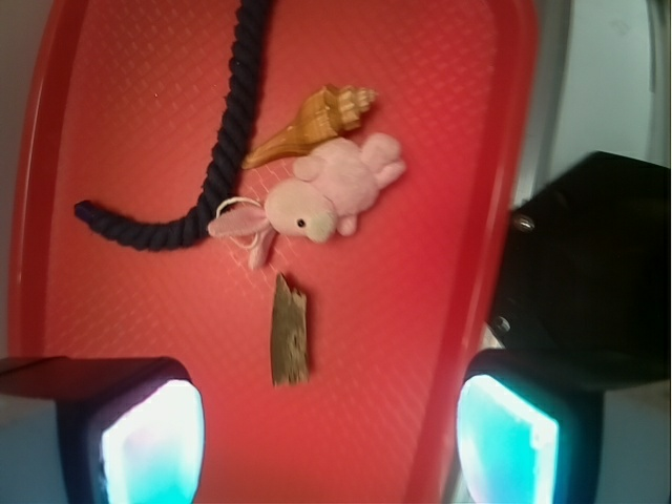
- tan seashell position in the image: (315, 122)
